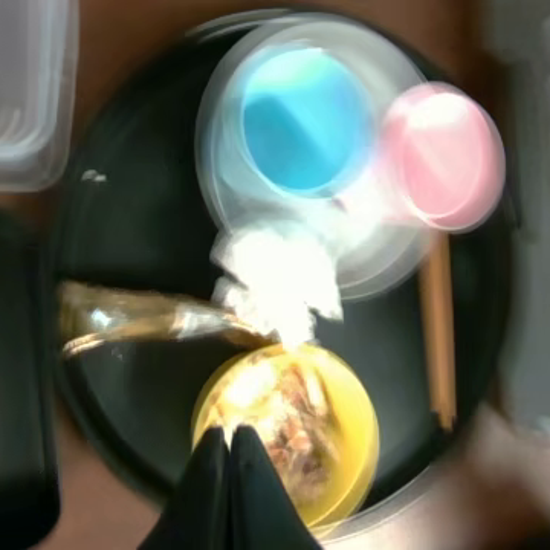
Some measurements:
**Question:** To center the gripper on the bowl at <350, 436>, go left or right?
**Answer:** Should be right.

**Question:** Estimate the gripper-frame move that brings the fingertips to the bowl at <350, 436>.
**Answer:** You'd move 7.4cm to the right, 15.8cm down and 16.7cm forward.

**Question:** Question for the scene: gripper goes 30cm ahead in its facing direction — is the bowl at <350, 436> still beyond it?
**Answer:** no

